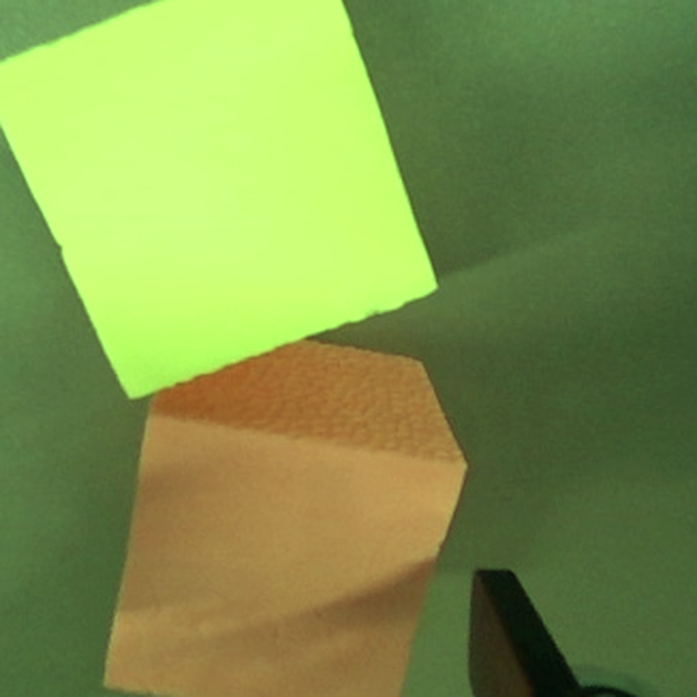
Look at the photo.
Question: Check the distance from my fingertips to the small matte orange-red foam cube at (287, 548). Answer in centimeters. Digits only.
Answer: 2.2

